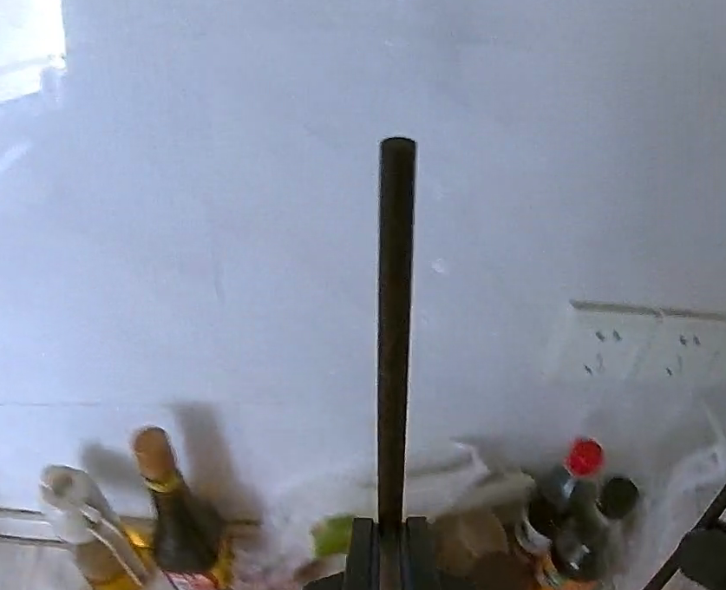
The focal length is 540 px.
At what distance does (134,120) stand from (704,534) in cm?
36.1

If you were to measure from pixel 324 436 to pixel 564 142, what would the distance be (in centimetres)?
32.0

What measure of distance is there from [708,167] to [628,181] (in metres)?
0.071

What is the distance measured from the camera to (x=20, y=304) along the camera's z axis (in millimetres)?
367

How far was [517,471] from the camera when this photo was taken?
0.507 metres

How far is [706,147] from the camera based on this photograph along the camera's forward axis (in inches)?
12.68

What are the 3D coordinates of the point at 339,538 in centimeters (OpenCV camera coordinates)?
(-2.3, 21.7, 44.1)

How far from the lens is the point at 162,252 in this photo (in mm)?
357

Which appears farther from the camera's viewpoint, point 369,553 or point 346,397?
point 346,397

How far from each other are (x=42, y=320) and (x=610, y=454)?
0.564 m

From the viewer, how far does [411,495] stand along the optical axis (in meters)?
0.452

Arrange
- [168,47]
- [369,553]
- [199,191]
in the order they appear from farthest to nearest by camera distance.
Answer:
[199,191] > [168,47] > [369,553]

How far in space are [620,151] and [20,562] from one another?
0.761m

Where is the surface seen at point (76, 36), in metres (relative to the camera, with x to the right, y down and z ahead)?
(-0.174, -0.167, 0.266)

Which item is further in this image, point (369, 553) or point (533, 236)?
point (533, 236)

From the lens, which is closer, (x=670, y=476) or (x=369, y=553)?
(x=369, y=553)

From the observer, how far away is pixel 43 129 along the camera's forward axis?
0.973ft

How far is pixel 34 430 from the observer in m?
0.446

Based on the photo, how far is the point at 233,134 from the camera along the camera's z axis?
316 mm

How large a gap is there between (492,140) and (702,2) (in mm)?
185

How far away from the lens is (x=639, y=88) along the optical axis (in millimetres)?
302

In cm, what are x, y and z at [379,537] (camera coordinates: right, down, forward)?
(0.3, 5.2, 10.6)

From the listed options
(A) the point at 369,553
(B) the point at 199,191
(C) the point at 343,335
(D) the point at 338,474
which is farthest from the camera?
(D) the point at 338,474
